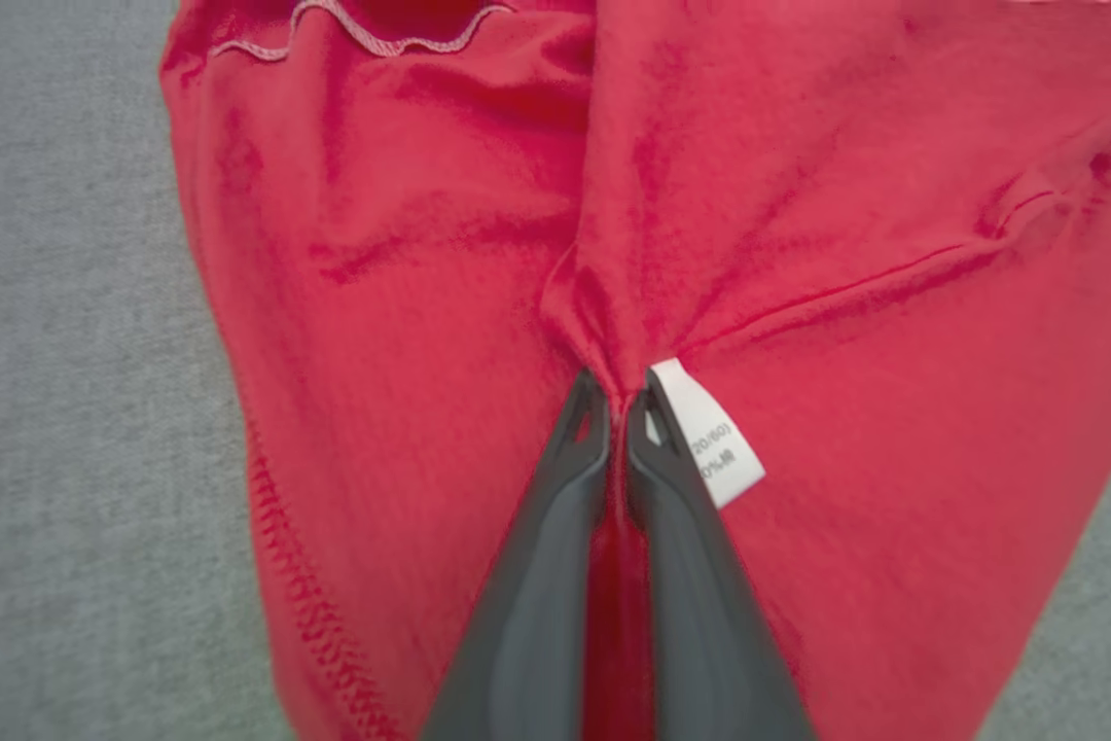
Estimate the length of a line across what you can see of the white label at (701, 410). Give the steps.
Actual span ~ 3.0 cm
Opposite edges: (675, 358), (742, 492)
Span in the image = sqrt((742 - 675)**2 + (492 - 358)**2) = 150 px
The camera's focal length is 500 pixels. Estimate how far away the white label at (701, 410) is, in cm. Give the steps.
Depth = focal length * actual span / span in the image = 500 * 3.0 / 150 = 10.0 cm
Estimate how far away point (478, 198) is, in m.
0.116
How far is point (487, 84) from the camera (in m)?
0.129
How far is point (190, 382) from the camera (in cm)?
9.8
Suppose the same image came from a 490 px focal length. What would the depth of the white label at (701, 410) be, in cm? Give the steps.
Depth = focal length * actual span / span in the image = 490 * 3.0 / 150 = 9.8 cm
